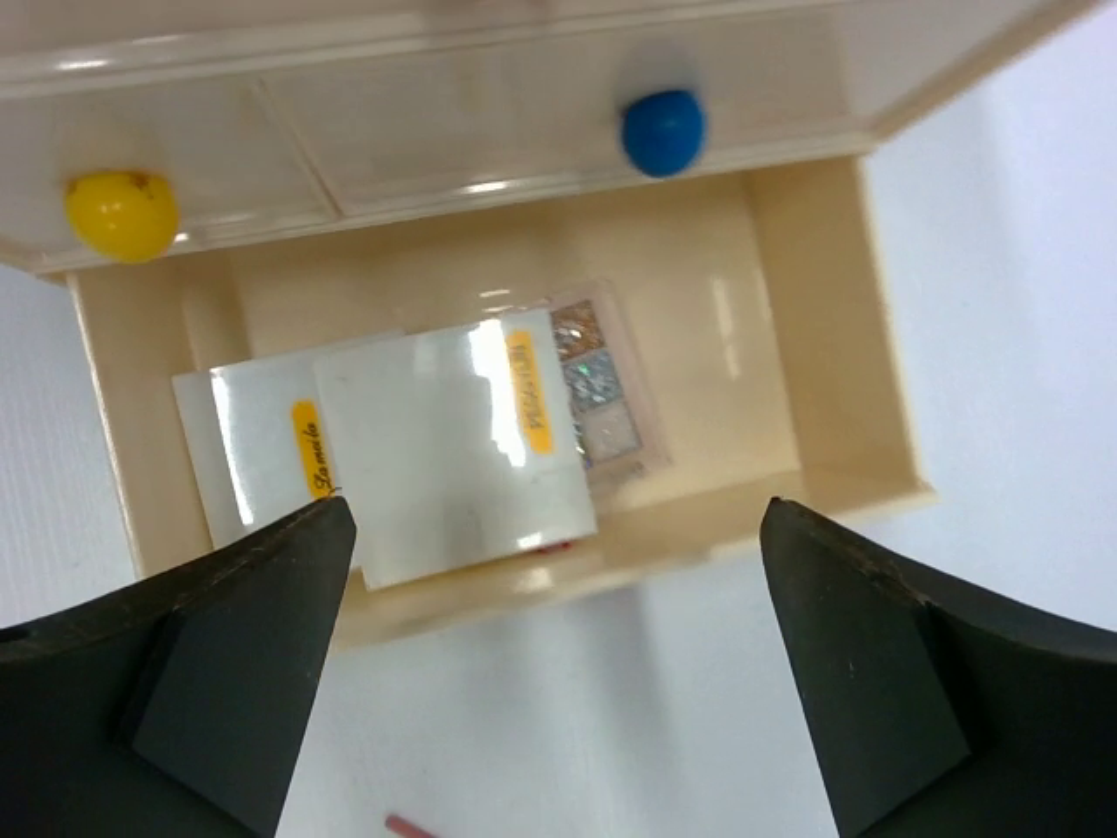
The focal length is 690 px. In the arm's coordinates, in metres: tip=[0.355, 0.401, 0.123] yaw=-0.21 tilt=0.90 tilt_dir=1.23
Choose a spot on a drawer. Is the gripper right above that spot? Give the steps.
Drawer: pixel (838, 334)
Where the gripper would land: (520, 490)
Error right in the picture ≈ 0.108 m
Error up in the picture ≈ 0.052 m
Picture right, in the arm's axes = (cos(yaw), sin(yaw)) = (cos(-0.21), sin(-0.21)) = (0.978, -0.208)
Picture up, in the arm's axes = (-sin(yaw), cos(yaw)) = (0.208, 0.978)
Move = error right × picture right + error up × picture up = 0.108 × (0.978, -0.208) + 0.052 × (0.208, 0.978) = (0.116, 0.028) m
Target = tip + move = (0.355, 0.401) + (0.116, 0.028) = (0.471, 0.429) m
Length of the move = √(0.116² + 0.028²) = 0.119 m
Lined up (within 0.02 m)? 0.119 ≥ 0.02, so no
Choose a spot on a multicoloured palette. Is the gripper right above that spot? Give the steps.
Multicoloured palette: pixel (594, 393)
Where the gripper would land: (520, 490)
Error right in the picture ≈ 0.033 m
Error up in the picture ≈ 0.034 m
Picture right, in the arm's axes = (cos(yaw), sin(yaw)) = (cos(-0.21), sin(-0.21)) = (0.978, -0.208)
Picture up, in the arm's axes = (-sin(yaw), cos(yaw)) = (0.208, 0.978)
Move = error right × picture right + error up × picture up = 0.033 × (0.978, -0.208) + 0.034 × (0.208, 0.978) = (0.039, 0.026) m
Target = tip + move = (0.355, 0.401) + (0.039, 0.026) = (0.394, 0.427) m
Length of the move = √(0.039² + 0.026²) = 0.047 m
Lined up (within 0.02 m)? 0.047 ≥ 0.02, so no
